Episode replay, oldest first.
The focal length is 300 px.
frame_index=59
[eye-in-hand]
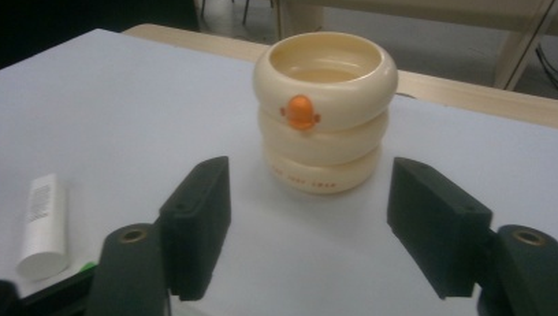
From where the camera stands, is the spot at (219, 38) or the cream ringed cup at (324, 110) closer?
the cream ringed cup at (324, 110)

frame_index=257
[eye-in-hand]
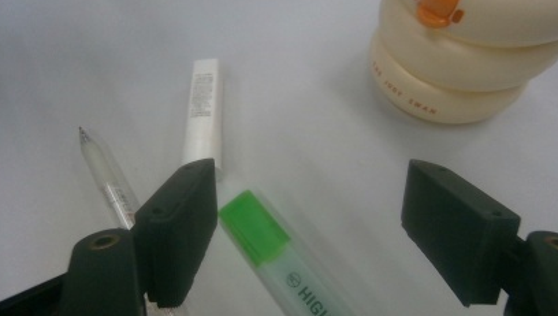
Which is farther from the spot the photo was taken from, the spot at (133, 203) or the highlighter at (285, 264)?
the spot at (133, 203)

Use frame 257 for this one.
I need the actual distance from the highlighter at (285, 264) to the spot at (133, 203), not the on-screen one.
10.5 centimeters

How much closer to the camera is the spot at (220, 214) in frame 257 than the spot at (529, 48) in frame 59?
103.3 centimeters

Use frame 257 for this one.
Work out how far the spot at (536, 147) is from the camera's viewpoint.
18.7 centimeters

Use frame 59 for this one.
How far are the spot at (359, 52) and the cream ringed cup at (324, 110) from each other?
8.3 centimeters

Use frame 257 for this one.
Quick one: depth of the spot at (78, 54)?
25.2 centimeters

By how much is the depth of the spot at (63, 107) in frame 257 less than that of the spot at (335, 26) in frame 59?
191.9 centimeters

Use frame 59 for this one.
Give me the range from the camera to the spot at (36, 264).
19.6 centimeters

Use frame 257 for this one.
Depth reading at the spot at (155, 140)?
20.8 centimeters

